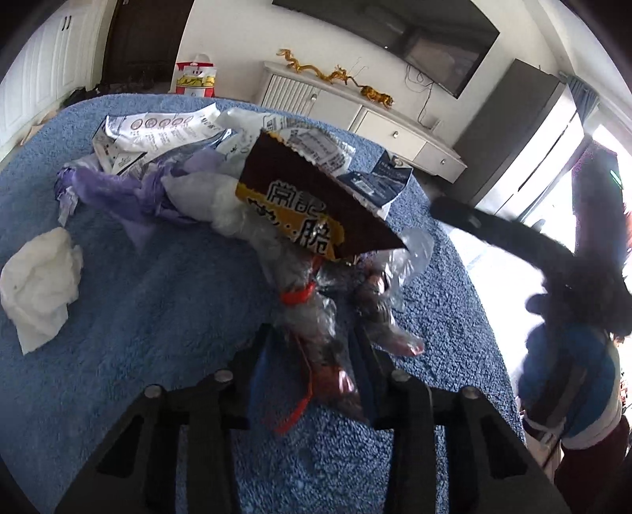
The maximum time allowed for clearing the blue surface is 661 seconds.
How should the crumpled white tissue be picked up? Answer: With a light, gentle pinch
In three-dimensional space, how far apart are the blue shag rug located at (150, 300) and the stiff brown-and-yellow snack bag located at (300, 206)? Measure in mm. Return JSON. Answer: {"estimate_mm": 93}
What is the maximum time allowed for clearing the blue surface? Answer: 661 seconds
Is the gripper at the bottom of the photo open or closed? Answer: The gripper is open.
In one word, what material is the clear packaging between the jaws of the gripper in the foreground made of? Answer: Plastic
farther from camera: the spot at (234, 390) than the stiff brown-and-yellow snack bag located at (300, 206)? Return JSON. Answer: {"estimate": false}
